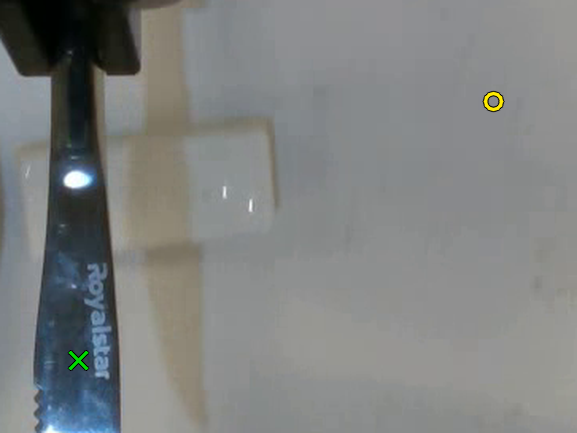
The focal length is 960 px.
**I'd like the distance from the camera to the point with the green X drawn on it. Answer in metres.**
0.169 meters

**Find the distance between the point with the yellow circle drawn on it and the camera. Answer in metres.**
0.310 meters

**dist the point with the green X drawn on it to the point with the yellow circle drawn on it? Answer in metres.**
0.185 meters

